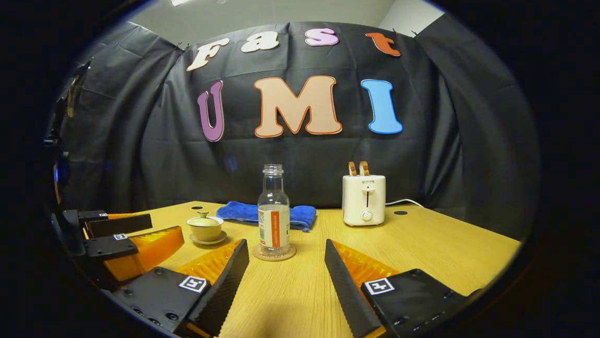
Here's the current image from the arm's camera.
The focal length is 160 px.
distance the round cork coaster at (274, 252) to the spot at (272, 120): 55.7 cm
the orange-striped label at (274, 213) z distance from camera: 27.9 cm
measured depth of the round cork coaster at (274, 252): 27.8 cm
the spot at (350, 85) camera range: 57.9 cm
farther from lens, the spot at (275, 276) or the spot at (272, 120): the spot at (272, 120)
